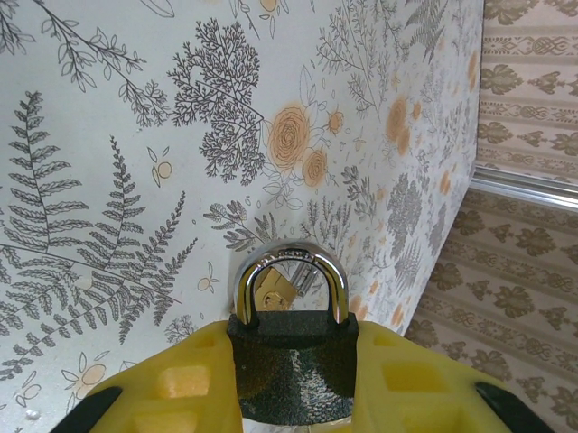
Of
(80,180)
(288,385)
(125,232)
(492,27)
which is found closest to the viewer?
(288,385)

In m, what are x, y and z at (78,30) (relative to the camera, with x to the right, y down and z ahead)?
(-0.072, -0.063, 0.117)

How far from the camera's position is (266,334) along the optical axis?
84 millimetres

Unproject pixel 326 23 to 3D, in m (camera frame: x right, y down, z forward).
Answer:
(0.022, -0.122, 0.220)

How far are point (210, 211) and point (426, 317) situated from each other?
692 mm

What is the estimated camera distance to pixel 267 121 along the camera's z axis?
0.20m

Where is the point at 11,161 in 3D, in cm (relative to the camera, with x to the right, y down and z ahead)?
(-9.1, -1.8, 11.3)

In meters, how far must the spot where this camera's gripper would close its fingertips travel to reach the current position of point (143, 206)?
0.10

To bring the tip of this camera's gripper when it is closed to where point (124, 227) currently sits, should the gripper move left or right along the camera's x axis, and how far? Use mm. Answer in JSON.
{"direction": "left", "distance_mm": 74}

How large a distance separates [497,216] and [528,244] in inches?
3.48

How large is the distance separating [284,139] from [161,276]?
0.358 ft

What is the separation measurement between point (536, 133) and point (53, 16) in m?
0.79

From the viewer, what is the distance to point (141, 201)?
0.15 meters

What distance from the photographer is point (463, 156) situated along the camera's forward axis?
0.66 m

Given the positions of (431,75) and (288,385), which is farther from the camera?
(431,75)

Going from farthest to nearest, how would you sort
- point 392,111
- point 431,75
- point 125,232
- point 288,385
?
1. point 431,75
2. point 392,111
3. point 125,232
4. point 288,385

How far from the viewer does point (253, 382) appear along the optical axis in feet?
0.28

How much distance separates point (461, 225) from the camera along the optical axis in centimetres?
82.0

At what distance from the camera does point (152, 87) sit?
143 mm

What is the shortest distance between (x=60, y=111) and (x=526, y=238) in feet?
2.84

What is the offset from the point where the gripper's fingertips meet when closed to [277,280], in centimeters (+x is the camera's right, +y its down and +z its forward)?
(-1.1, 0.8, 14.1)

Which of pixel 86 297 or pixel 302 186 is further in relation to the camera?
pixel 302 186

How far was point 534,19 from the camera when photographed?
0.49 metres

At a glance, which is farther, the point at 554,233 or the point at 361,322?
the point at 554,233

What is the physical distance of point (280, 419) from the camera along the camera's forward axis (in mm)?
87

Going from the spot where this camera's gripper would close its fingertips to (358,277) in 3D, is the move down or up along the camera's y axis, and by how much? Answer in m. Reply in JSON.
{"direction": "down", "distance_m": 0.034}

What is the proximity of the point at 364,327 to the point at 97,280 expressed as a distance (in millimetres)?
118
